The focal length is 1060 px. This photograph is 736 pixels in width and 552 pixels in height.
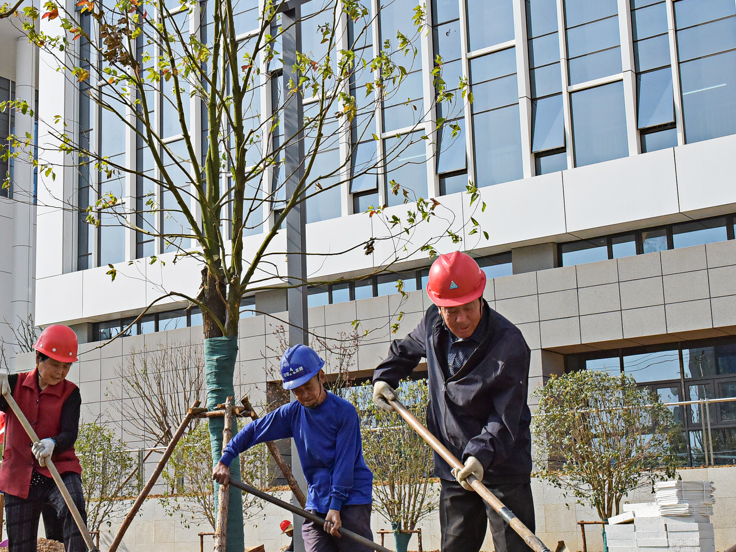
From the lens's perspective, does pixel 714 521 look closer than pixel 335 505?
No

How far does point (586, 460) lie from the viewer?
1675cm

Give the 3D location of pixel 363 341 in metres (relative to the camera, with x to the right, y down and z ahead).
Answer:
(-0.11, 1.60, 25.95)

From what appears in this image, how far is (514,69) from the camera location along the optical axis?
24.8 metres

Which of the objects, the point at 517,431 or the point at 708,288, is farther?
the point at 708,288

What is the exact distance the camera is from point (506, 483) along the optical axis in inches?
192

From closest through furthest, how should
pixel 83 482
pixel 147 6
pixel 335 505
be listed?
pixel 335 505
pixel 83 482
pixel 147 6

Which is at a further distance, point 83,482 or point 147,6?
point 147,6

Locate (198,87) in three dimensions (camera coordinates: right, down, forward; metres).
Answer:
(-1.39, -1.55, 8.63)

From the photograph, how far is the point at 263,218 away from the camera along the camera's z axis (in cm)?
2681

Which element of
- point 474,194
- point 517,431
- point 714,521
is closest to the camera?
point 517,431

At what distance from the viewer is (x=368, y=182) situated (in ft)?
83.1

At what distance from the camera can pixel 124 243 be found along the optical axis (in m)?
29.9

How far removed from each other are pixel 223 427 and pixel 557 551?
317 centimetres

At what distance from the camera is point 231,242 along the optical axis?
8845mm

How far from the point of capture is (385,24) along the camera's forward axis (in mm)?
26345

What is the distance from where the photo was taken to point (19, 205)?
140 ft

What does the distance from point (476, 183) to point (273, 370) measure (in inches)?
264

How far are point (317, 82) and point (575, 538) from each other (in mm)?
10156

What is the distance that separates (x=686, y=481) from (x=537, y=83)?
40.2 feet

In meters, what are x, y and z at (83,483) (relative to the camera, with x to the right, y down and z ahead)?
(-5.51, 4.03, 20.14)

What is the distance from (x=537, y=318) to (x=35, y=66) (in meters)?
24.4

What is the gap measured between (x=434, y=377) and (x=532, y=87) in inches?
799
